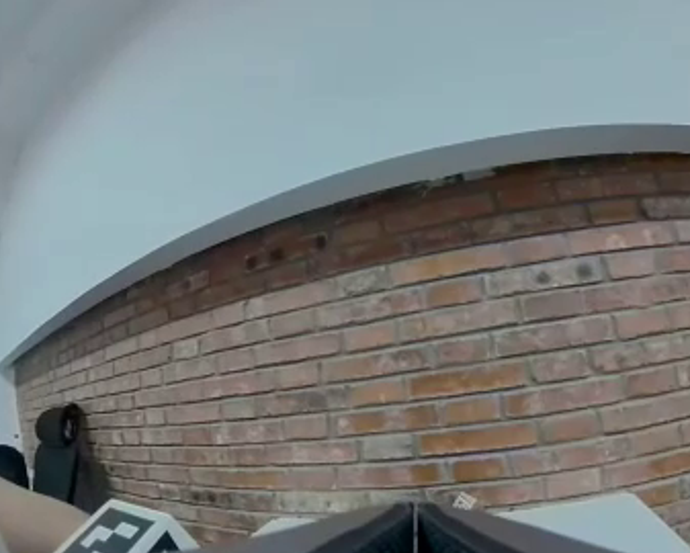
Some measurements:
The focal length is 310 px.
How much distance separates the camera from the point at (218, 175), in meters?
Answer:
Depth: 0.727 m.
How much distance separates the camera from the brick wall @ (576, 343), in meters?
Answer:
Depth: 0.466 m.
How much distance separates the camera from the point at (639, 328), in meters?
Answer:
Depth: 0.420 m.
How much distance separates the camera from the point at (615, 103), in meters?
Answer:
Depth: 0.420 m.
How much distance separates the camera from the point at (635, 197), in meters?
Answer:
Depth: 0.482 m.
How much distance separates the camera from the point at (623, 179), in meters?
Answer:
Depth: 0.501 m.
